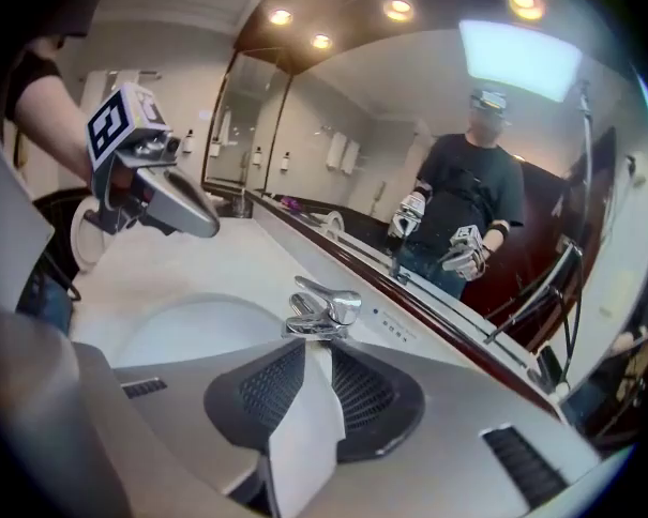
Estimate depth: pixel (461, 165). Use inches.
About 21.8 in.

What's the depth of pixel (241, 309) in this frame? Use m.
0.297 m, roughly.

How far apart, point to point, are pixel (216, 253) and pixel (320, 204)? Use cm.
About 147.6 cm apart.

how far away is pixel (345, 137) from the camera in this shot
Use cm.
Depth: 144.1 cm.

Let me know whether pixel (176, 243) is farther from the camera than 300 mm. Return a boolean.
true

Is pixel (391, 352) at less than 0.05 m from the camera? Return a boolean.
false

